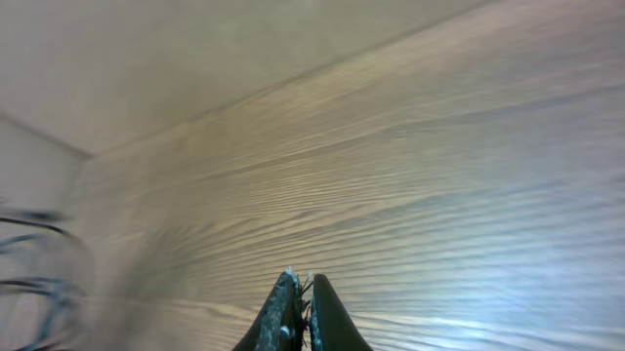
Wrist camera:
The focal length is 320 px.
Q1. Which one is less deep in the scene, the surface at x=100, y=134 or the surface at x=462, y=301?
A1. surface at x=462, y=301

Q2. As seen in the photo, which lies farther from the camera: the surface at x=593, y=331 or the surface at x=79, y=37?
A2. surface at x=79, y=37

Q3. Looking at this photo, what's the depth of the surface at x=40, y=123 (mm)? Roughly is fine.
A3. 802

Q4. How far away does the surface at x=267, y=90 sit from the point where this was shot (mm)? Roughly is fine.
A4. 589

